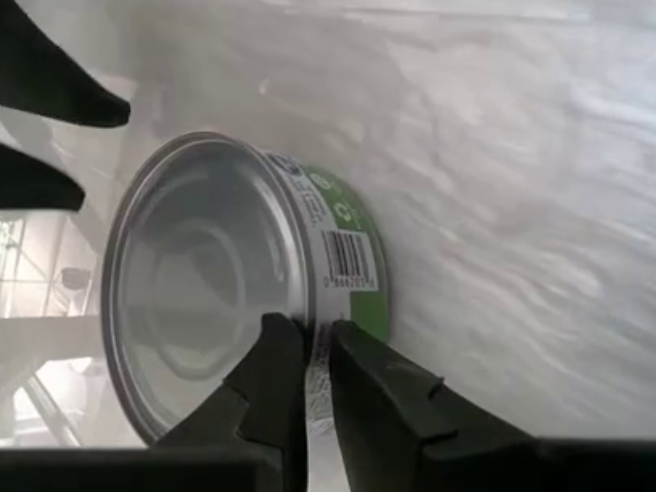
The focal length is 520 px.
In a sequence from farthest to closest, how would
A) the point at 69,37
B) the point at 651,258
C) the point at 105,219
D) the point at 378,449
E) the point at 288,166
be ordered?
the point at 69,37, the point at 105,219, the point at 288,166, the point at 651,258, the point at 378,449

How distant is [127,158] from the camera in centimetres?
22.2

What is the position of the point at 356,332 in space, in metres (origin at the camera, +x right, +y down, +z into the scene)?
(0.005, 0.016, 0.097)

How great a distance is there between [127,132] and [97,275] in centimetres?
6.9

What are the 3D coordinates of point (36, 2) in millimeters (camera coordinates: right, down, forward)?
(-187, -157, 309)

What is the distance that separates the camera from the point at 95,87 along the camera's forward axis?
0.190m

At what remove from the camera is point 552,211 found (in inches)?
4.42

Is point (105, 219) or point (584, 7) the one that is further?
point (105, 219)

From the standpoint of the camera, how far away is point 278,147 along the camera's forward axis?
163mm

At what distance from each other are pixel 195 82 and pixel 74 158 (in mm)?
105

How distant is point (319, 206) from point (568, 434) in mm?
69

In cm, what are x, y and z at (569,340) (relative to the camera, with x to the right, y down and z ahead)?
(4.8, 1.9, 10.9)

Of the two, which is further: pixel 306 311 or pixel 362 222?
pixel 362 222

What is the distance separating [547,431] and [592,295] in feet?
0.097

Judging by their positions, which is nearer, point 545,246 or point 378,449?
point 378,449

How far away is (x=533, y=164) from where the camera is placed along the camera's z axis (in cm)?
11.5

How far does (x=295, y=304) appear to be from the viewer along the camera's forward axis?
0.354 ft

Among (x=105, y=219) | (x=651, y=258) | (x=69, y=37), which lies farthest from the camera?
(x=69, y=37)

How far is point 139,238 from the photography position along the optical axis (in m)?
0.146

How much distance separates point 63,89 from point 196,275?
0.108m

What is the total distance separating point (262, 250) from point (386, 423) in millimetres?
56

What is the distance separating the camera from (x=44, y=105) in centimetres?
18.8

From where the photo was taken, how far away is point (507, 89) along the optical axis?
0.119m
